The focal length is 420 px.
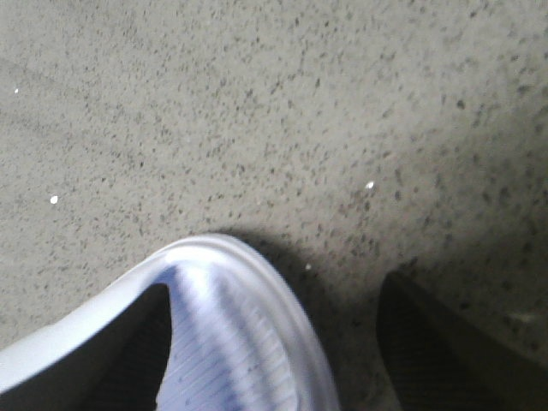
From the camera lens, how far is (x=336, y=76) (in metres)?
0.159

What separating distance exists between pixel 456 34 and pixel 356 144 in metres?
0.046

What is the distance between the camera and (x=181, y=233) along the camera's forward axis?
0.624 feet

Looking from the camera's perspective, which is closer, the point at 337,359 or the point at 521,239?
the point at 521,239

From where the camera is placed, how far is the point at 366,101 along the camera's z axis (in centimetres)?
14.9

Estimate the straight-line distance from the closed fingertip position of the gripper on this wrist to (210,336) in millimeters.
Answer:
38

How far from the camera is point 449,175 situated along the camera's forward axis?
12.8 cm

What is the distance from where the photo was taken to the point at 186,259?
5.93 inches

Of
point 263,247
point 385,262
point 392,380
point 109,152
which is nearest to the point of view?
point 392,380

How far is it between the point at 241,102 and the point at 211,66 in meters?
0.030

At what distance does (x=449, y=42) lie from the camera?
136mm

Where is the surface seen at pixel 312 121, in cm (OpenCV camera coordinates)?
(1.3, -2.9, 16.1)

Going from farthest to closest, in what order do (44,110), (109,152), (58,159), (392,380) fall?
(44,110)
(58,159)
(109,152)
(392,380)

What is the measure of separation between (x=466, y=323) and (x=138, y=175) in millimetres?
174

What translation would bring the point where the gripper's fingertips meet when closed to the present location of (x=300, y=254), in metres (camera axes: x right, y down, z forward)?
(0.008, -0.011, 0.035)

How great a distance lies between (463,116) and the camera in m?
0.129

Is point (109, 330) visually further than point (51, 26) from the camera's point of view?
No

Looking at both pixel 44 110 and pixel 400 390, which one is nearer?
pixel 400 390

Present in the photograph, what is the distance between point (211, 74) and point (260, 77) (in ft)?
0.103

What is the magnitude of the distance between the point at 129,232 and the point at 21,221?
115 millimetres

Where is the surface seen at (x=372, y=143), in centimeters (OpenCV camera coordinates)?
(3.3, -1.8, 14.5)

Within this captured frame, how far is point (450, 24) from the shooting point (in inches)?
5.41

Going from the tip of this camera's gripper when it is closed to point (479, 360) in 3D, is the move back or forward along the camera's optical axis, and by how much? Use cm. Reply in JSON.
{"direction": "back", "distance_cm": 4.4}

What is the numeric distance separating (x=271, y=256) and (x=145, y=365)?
0.074 metres

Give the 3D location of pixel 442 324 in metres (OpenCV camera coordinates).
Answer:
(0.034, 0.026, 0.086)

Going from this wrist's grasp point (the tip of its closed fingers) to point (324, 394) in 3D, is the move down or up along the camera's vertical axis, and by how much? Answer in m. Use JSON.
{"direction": "down", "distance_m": 0.020}

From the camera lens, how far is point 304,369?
0.112 meters
